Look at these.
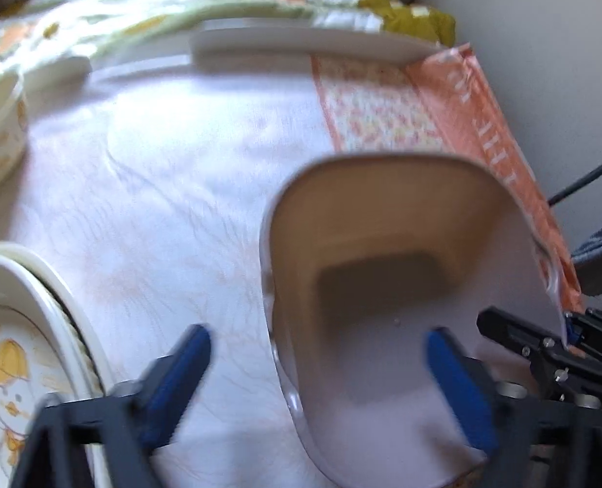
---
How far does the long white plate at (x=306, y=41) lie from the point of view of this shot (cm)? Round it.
Around 24 centimeters.

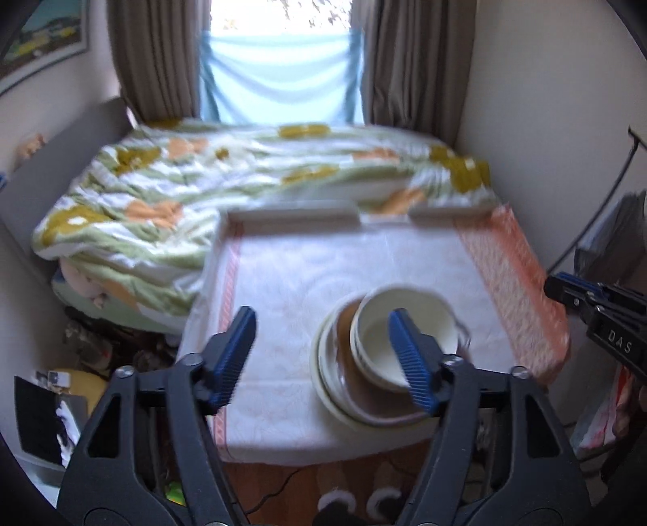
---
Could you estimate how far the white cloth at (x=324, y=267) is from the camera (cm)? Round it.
That's 41 centimeters.

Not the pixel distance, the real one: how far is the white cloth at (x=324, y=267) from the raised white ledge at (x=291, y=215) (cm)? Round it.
Looks like 13 centimeters.

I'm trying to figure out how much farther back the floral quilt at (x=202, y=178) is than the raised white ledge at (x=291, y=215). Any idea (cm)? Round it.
by 42 centimeters

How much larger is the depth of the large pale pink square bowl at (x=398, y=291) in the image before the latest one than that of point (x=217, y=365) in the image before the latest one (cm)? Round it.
Roughly 3 centimeters.

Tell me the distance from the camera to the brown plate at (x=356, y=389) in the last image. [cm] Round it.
Roughly 21 centimeters from the viewpoint.

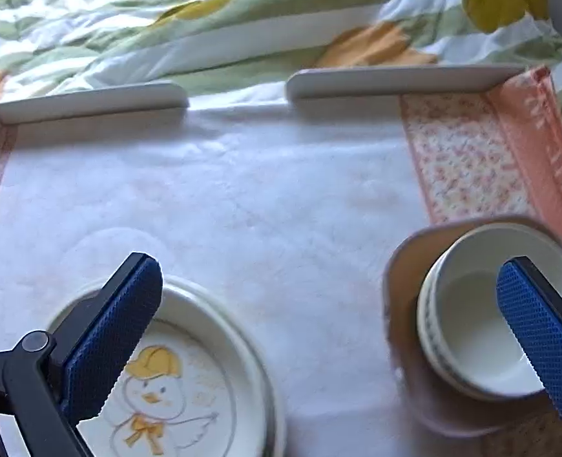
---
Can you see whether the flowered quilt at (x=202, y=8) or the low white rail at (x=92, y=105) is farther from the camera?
Looks like the flowered quilt.

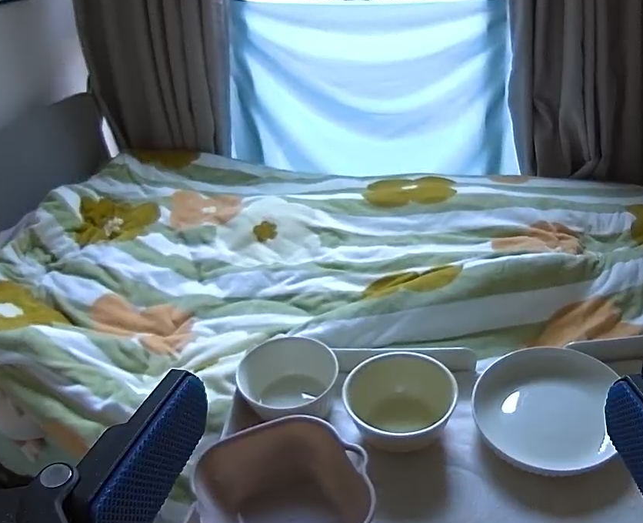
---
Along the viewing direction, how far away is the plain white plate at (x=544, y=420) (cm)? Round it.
That's 46 centimeters.

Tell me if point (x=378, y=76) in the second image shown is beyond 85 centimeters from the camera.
Yes.

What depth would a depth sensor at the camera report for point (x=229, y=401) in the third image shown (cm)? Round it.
Close to 26 centimeters.

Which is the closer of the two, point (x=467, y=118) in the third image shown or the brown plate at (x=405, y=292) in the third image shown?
It's the brown plate at (x=405, y=292) in the third image shown.

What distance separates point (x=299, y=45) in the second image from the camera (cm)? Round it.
Approximately 111 centimeters.

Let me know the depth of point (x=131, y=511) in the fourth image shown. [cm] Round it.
Around 8 centimeters.

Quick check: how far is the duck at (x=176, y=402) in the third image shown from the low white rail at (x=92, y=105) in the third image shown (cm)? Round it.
roughly 31 centimeters

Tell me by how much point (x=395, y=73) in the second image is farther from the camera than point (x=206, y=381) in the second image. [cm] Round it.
Approximately 104 centimeters.

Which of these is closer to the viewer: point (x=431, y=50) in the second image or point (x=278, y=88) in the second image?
That would be point (x=431, y=50) in the second image.

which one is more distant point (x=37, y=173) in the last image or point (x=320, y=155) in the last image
I'd go with point (x=320, y=155) in the last image.

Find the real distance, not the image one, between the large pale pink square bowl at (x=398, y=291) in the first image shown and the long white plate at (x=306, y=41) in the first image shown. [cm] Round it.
Somewhere around 24 centimeters.

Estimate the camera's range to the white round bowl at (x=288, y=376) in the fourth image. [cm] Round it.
Depth: 55 centimeters.

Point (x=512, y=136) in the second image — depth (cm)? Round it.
Its depth is about 86 centimeters.

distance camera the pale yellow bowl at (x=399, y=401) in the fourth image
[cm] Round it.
Roughly 50 centimeters from the viewpoint.

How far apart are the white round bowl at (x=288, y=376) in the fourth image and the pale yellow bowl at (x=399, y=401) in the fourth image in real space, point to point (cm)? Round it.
It comes to 14 centimeters.

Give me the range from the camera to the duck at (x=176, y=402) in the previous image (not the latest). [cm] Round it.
It's roughly 26 centimeters from the lens.

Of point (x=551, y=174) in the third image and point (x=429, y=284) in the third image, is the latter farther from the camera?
No.

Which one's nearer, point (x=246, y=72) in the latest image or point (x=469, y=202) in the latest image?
Should be point (x=469, y=202) in the latest image.

